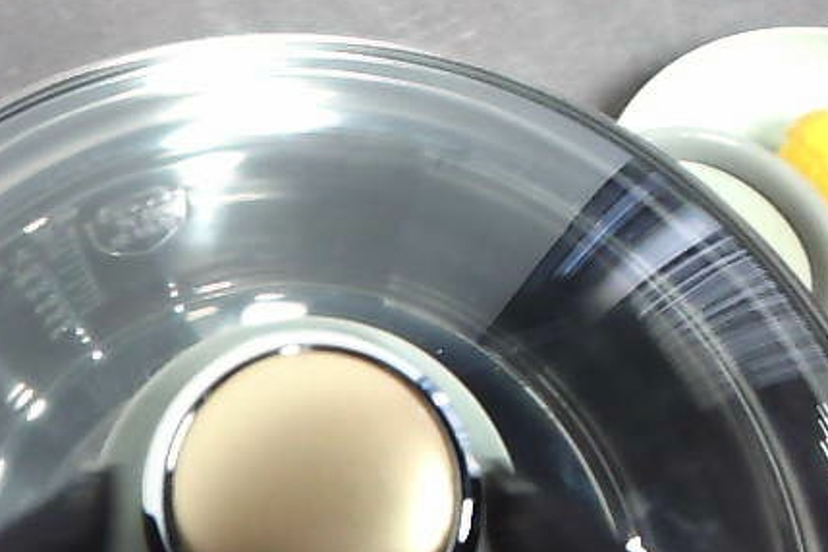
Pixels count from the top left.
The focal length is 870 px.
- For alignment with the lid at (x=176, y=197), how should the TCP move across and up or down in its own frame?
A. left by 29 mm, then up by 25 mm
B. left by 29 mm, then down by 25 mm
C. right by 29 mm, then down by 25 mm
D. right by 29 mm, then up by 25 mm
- A.
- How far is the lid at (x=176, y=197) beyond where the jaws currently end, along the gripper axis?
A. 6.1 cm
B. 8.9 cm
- B.
